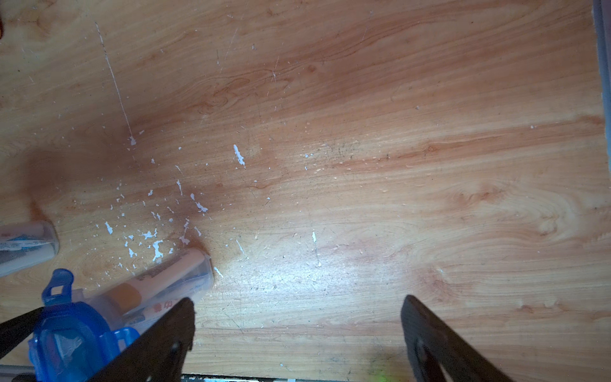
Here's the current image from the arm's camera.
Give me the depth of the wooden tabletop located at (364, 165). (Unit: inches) The camera sees the wooden tabletop located at (364, 165) at a depth of 9.8 in.
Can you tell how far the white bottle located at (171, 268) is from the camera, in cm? The white bottle located at (171, 268) lies at roughly 25.3 cm from the camera.
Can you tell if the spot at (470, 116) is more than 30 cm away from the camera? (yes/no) no
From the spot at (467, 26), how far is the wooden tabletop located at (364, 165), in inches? From the spot at (467, 26) to the wooden tabletop located at (364, 165) it is 6.4 in.
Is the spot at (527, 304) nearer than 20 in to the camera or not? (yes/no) yes
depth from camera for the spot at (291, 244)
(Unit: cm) Seen from the camera, the spot at (291, 244) lies at a depth of 27.7 cm.
